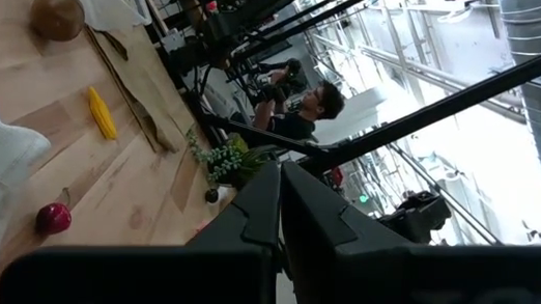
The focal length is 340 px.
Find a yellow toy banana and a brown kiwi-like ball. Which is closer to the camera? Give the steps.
Yellow toy banana: pixel (98, 107), depth: about 38.8 cm
Brown kiwi-like ball: pixel (57, 8), depth: about 34.9 cm
Comparison: 34.9 < 38.8
Closer to the camera: brown kiwi-like ball
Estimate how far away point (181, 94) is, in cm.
72.6
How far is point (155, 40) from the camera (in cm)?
71.0
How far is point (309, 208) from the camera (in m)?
0.073
